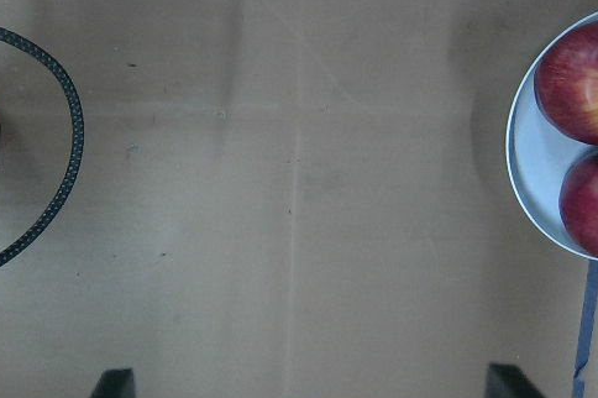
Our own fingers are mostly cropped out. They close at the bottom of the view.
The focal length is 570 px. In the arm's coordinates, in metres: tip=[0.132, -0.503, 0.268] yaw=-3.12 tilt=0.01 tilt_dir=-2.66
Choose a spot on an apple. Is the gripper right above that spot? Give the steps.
Apple: at (596, 80)
Spot straight below the gripper: (280, 217)
Error right in the image ≈ 0.188 m
Error up in the image ≈ 0.091 m
Image right, in the arm's axes = (cos(yaw), sin(yaw)) = (cos(-3.12), sin(-3.12)) = (-1.000, -0.022)
Image up, in the arm's axes = (-sin(yaw), cos(yaw)) = (0.022, -1.000)
Move = error right · image right + error up · image up = 0.188 · (-1.000, -0.022) + 0.091 · (0.022, -1.000) = (-0.186, -0.095) m
Goal = tip + move = (0.132, -0.503) + (-0.186, -0.095) = (-0.054, -0.598) m
Distance to move = √((-0.186)² + (-0.095)²) = 0.209 m
Lined up (within 0.02 m)? 0.209 ≥ 0.02, so no
